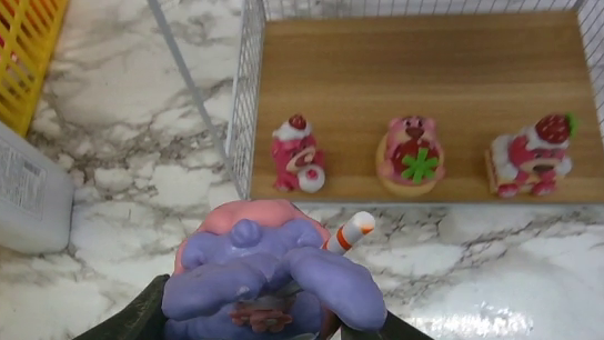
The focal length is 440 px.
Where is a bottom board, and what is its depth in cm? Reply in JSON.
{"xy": [487, 73], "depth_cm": 38.4}
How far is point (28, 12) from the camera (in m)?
0.41
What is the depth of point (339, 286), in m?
0.10
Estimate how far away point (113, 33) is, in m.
0.46
